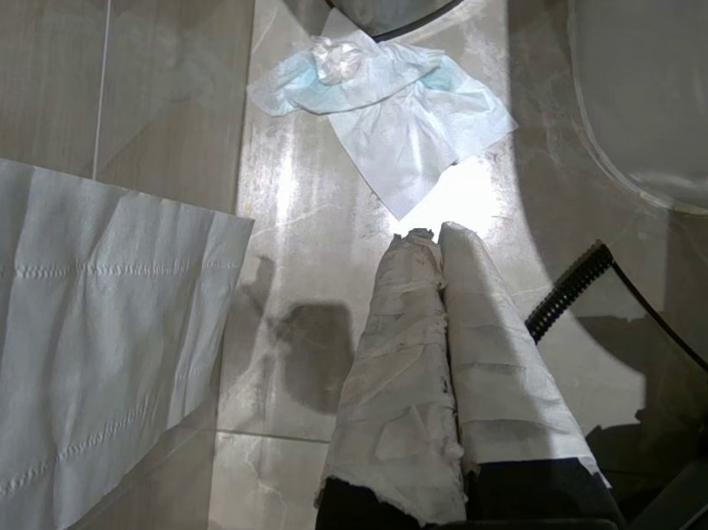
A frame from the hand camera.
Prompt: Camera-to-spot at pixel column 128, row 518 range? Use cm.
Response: 41.2 cm

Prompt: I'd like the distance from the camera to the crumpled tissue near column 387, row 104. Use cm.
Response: 57.7 cm

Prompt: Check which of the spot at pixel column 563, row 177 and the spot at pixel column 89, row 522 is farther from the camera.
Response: the spot at pixel column 563, row 177

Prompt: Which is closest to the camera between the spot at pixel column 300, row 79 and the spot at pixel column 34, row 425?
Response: the spot at pixel column 34, row 425

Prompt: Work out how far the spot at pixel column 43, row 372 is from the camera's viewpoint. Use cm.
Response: 14.4 cm

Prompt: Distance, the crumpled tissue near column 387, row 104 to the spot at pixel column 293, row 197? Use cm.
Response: 13.7 cm

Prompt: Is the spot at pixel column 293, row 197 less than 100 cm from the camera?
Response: yes

